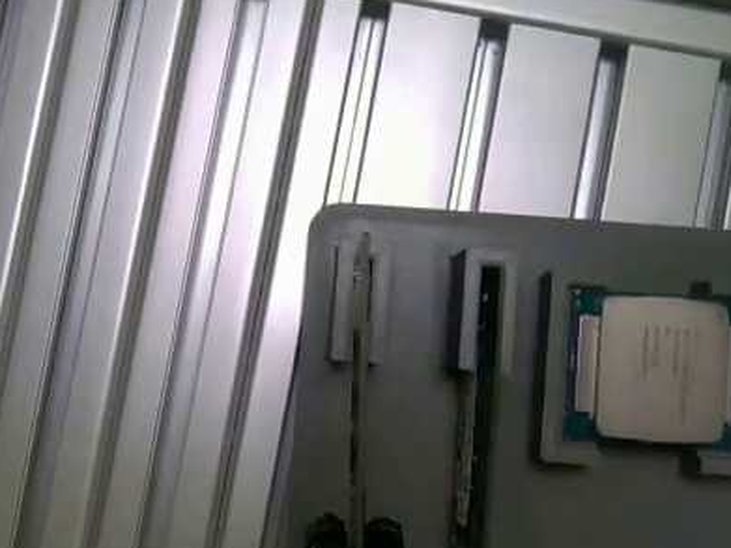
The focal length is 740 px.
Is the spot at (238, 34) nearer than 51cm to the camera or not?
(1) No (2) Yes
2
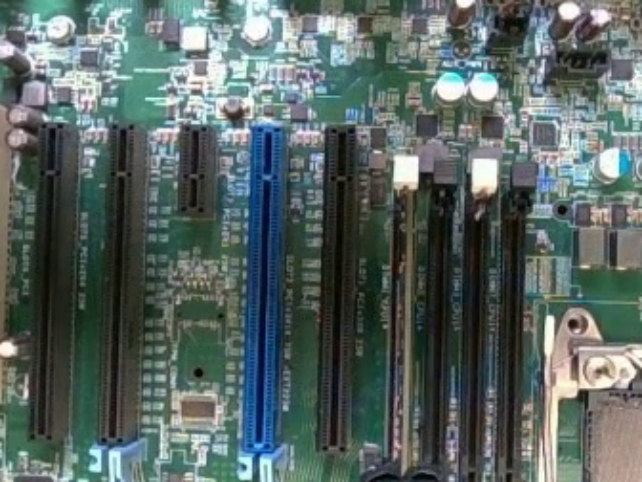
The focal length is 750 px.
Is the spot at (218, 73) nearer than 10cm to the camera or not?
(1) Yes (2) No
2
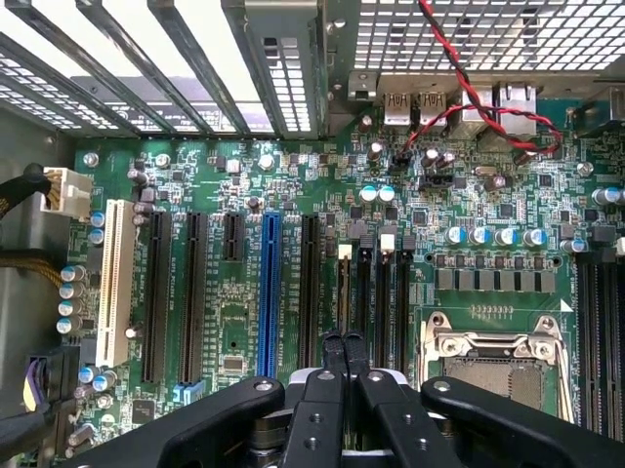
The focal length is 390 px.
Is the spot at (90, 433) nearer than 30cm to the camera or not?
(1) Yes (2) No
1
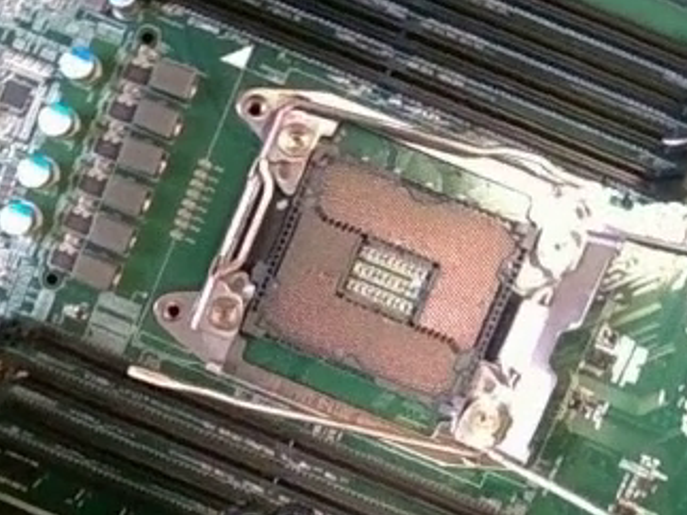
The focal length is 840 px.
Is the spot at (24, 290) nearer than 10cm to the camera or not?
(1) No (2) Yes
1
